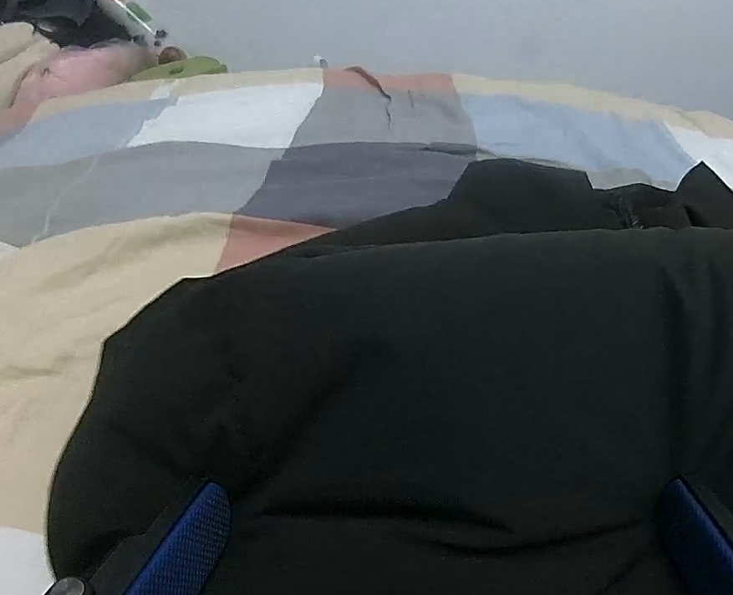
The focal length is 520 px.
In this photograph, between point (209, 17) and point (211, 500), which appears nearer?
point (211, 500)

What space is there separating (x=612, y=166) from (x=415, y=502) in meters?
0.434

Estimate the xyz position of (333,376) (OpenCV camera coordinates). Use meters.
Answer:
(-0.008, 0.018, 0.115)

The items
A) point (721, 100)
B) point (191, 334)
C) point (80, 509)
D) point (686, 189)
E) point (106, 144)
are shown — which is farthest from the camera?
point (721, 100)

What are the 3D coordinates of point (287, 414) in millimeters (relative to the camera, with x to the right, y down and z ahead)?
(-19, 26, 114)

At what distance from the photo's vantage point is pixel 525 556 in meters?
0.095

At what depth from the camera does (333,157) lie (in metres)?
0.436

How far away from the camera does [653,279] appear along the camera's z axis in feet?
0.376

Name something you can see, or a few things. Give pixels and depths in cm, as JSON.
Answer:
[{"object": "puffy black jacket", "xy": [538, 404], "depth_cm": 10.6}, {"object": "bed", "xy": [36, 312], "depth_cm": 28.3}]

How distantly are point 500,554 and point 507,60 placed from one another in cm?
159.4

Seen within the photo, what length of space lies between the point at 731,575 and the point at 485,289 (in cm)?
8.3

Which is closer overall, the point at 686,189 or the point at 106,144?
the point at 686,189

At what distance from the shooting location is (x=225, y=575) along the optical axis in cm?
9.9

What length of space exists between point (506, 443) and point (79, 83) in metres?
1.514

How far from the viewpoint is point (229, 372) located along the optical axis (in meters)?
0.119

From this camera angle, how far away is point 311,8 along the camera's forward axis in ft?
4.596

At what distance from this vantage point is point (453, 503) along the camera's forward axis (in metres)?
0.101

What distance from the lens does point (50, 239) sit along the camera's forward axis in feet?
1.153
